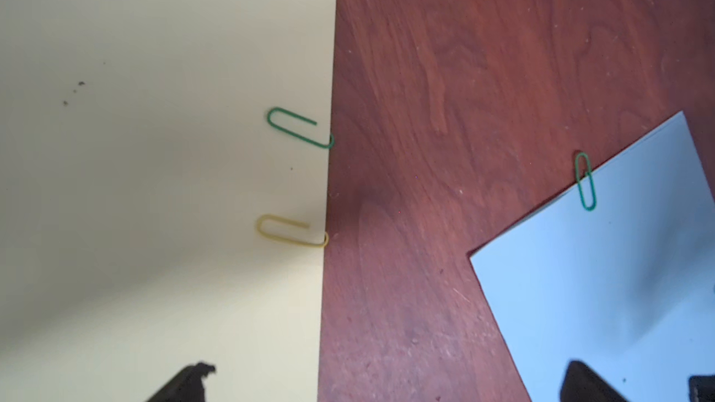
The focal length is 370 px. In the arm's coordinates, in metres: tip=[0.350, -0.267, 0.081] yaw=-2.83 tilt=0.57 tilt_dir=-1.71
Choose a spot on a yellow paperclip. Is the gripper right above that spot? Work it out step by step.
Yellow paperclip: at (291, 231)
Where the gripper would land: (345, 298)
Gap right in the image ≈ -0.023 m
Gap up in the image ≈ 0.027 m
Image right, in the arm's axes = (cos(yaw), sin(yaw)) = (cos(-2.83), sin(-2.83)) = (-0.952, -0.307)
Image up, in the arm's axes = (-sin(yaw), cos(yaw)) = (0.307, -0.952)
Move = gap right × image right + gap up × image up = -0.023 × (-0.952, -0.307) + 0.027 × (0.307, -0.952) = (0.030, -0.019) m
New position = tip + move = (0.350, -0.267) + (0.030, -0.019) = (0.380, -0.286) m
Distance to move = √(0.030² + (-0.019)²) = 0.036 m
Lined up (within 0.02 m)? 0.036 ≥ 0.02, so no
